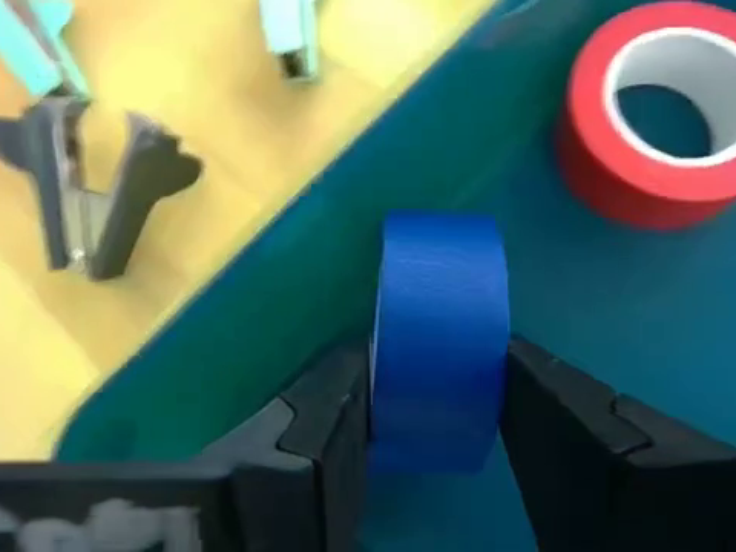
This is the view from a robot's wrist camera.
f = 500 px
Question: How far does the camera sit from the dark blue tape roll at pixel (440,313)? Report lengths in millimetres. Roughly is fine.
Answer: 96

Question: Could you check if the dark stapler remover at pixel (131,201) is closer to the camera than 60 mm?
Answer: no

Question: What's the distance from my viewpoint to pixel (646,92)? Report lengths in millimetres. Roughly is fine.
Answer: 156

